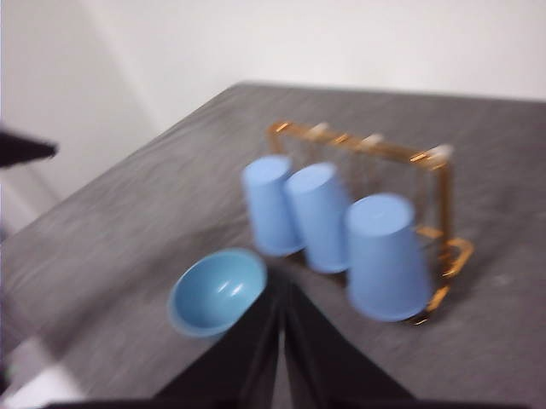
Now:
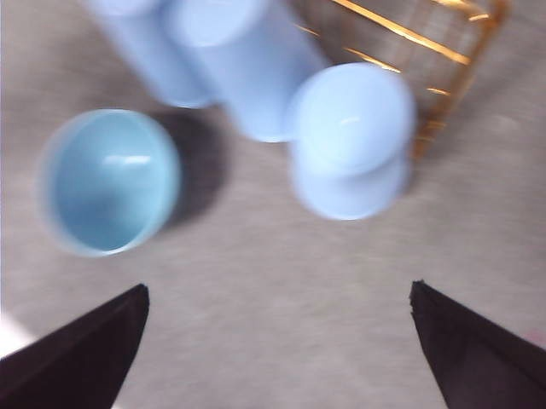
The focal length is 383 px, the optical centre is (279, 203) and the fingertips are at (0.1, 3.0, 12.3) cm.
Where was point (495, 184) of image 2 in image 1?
[503, 317]
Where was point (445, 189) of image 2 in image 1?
[467, 321]
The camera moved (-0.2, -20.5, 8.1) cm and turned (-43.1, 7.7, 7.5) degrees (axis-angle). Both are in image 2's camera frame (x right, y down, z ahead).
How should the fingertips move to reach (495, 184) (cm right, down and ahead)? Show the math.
In image 1: (503, 317)
Lens distortion: small
Corrected for the turn = (503, 317) rotated by (43.1, -7.7, -7.5) degrees = (448, -15)
Shift in y = -15 - 184 = -199 px
Pixels from centre = -15 - 203 = -218 px
Depth = (focal length * move down - pixels from centre * move ahead) / shift = (383 * (-20.5) - (-218) * 8.1) / (-199) = (-7851.5 - (-1765.8)) / (-199) = -6085.7 / (-199) = 30.6 cm
Right of the camera ≈ 17.0 cm
Down from the camera ≈ -1.5 cm
Offset = (right, down, depth) - fingertips = (17.0, -1.5, 30.6) - (0.1, 3.0, 12.3) = (16.9, -4.5, 18.3) cm
Is that point where the fingertips would close? no
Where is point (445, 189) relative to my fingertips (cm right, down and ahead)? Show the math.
In image 1: (467, 321)
Lens distortion: small
Corrected for the turn = (467, 321) rotated by (43.1, -7.7, -7.5) degrees = (412, -6)
Shift in y = -6 - 189 = -195 px
Pixels from centre = -6 - 203 = -209 px
Depth = (focal length * move down - pixels from centre * move ahead) / shift = (383 * (-20.5) - (-209) * 8.1) / (-195) = (-7851.5 - (-1692.9)) / (-195) = -6158.6 / (-195) = 31.6 cm
Right of the camera = (x - centre x) * depth / focal length = (445 - 279) * 31.6 / 383 = 13.7 cm
Down from the camera = (y - centre y) * depth / focal length = (189 - 203) * 31.6 / 383 = -1.2 cm
Offset = (right, down, depth) - fingertips = (13.7, -1.2, 31.6) - (0.1, 3.0, 12.3) = (13.6, -4.2, 19.3) cm
Is that point where the fingertips would close? no
